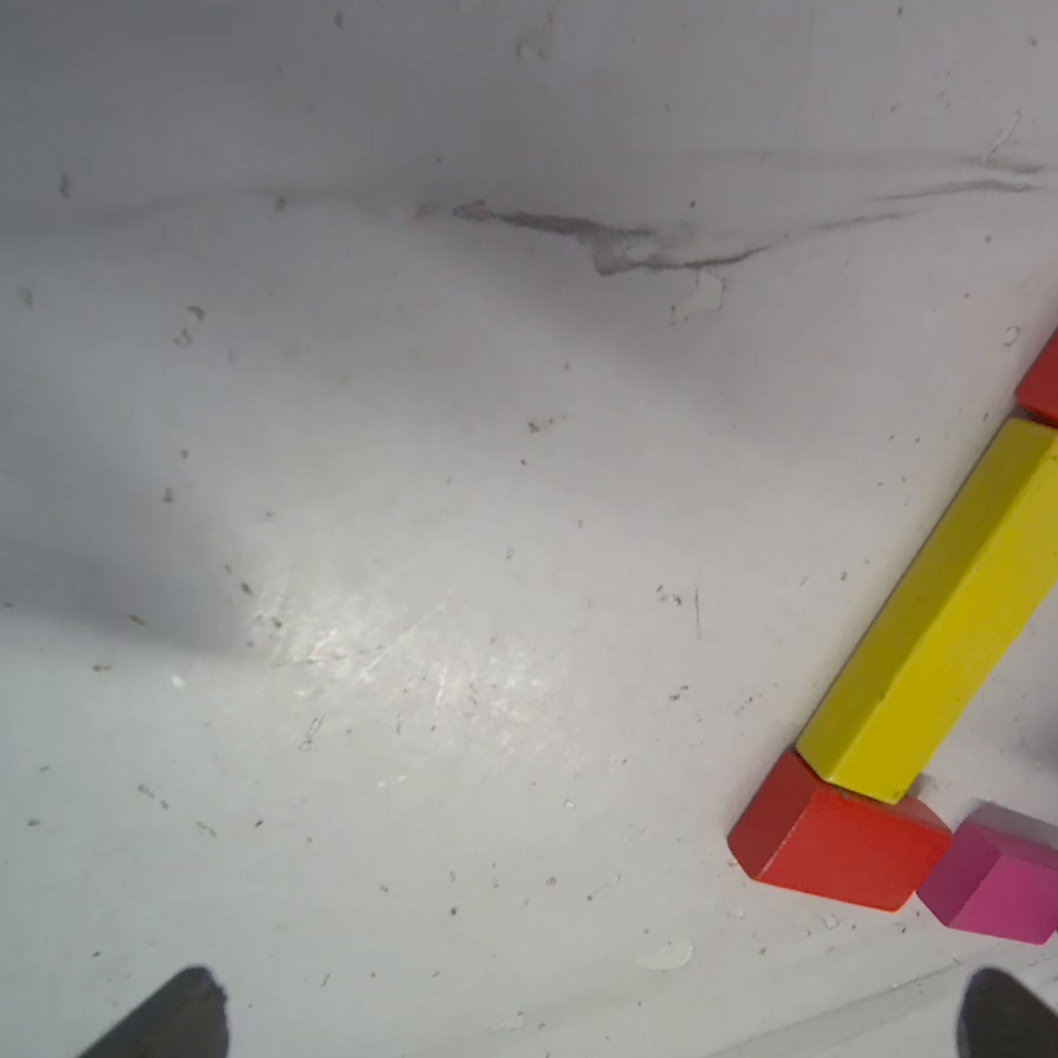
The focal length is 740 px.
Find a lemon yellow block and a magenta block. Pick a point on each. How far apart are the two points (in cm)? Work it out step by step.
Lemon yellow block: at (1030, 504), depth ≈ 16.2 cm
Magenta block: at (1008, 887), depth ≈ 23.0 cm
Difference across the image ≈ 10.9 cm
Depth difference = 23.0 - 16.2 = 6.8 cm
Distance = √(difference across the image² + depth difference²) = √(10.9² + 6.8²) = 12.8 cm
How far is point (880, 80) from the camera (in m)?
0.13
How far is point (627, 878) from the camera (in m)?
0.19
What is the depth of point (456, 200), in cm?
11.1
